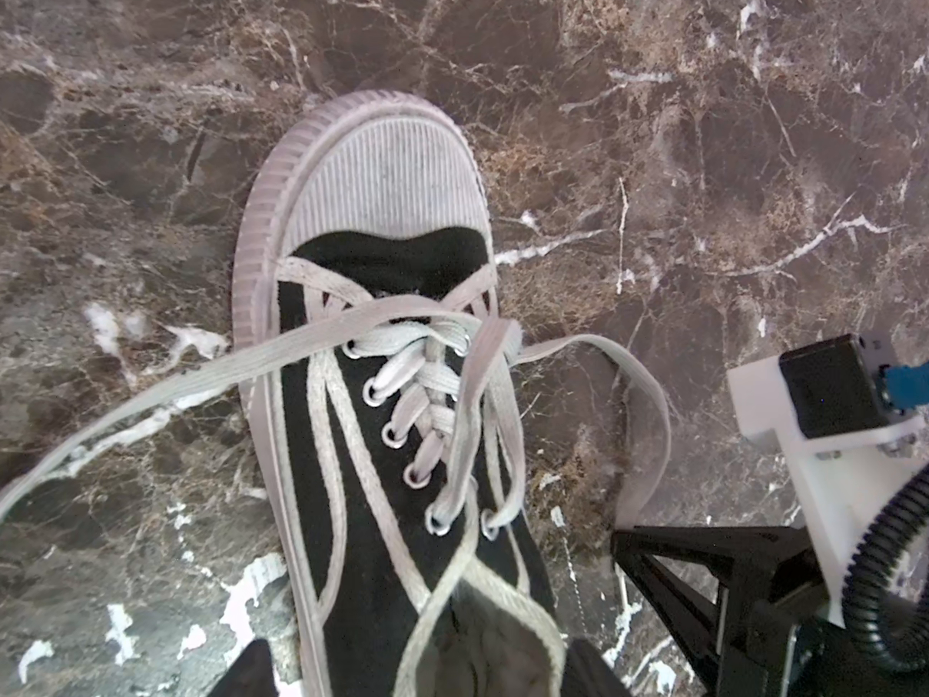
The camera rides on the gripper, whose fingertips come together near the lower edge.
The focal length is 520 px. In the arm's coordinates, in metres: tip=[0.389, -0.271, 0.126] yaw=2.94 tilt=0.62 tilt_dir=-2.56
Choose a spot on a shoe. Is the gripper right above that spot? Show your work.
Shoe: pixel (376, 353)
Where the gripper would land: (298, 540)
Error right in the image: about 0.024 m
Error up in the image: about 0.055 m
Image right, in the arm's axes = (cos(yaw), sin(yaw)) = (cos(2.94), sin(2.94)) = (-0.980, 0.200)
Image up, in the arm's axes = (-sin(yaw), cos(yaw)) = (-0.200, -0.980)
Move = error right * image right + error up * image up = 0.024 * (-0.980, 0.200) + 0.055 * (-0.200, -0.980) = (-0.035, -0.049) m
Target = tip + move = (0.389, -0.271) + (-0.035, -0.049) = (0.354, -0.320) m
Distance to move = sqrt((-0.035)^2 + (-0.049)^2) = 0.060 m
Lined up (within 0.02 m)? 0.060 >= 0.02, so no
